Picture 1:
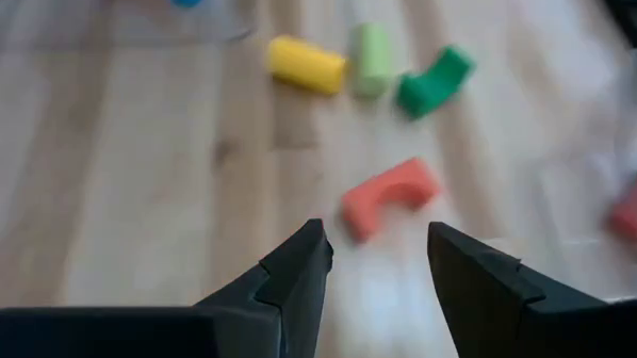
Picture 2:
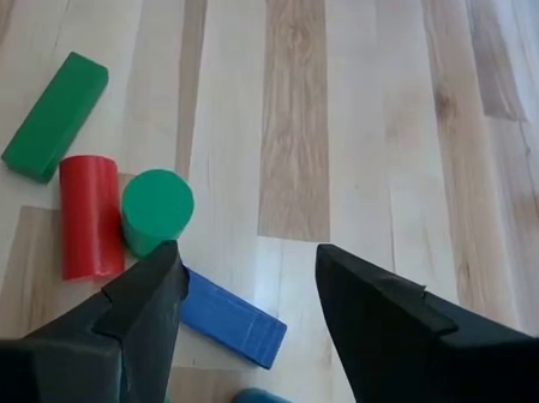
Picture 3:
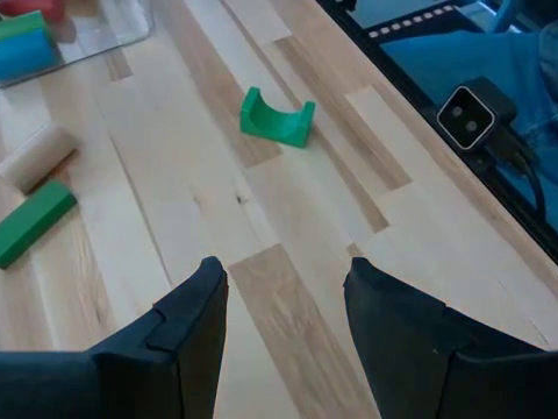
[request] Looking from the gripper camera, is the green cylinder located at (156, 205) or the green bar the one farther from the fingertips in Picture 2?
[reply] green bar
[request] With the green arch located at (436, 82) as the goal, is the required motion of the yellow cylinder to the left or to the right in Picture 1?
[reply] right
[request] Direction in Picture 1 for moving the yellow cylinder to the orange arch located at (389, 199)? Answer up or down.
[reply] down
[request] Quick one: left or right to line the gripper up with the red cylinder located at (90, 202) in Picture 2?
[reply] left
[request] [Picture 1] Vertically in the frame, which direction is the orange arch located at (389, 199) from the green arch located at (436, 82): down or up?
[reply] down
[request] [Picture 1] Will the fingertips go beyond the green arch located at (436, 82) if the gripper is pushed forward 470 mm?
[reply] yes
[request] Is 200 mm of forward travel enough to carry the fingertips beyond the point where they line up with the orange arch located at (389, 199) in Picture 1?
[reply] yes
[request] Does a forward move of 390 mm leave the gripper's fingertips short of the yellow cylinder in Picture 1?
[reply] no
